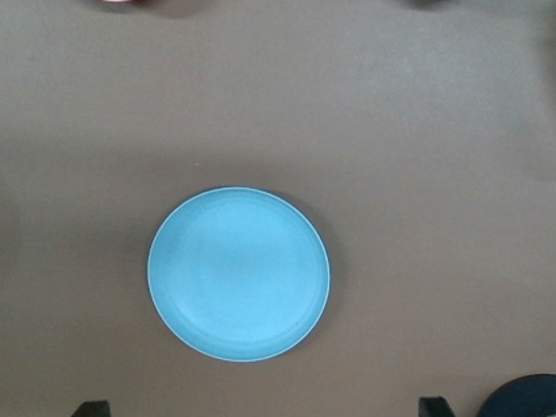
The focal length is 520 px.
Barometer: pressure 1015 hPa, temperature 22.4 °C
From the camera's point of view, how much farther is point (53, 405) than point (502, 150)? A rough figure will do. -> Something like 11cm.
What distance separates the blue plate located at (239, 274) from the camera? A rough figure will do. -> Roughly 59cm from the viewpoint.
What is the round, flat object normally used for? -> Serving or holding food
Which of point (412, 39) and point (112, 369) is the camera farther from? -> Looks like point (112, 369).
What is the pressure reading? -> 1015 hPa
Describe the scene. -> A round light blue plate lies on a plain grey-brown surface, seen from above. Two dark gripper tips show at the bottom edge, with a dark rounded shape in the bottom right corner. Small parts of other things are just visible along the top edge.
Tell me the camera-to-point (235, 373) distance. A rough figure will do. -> Depth: 61cm.
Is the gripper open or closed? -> The gripper is open, with its two tips far apart.
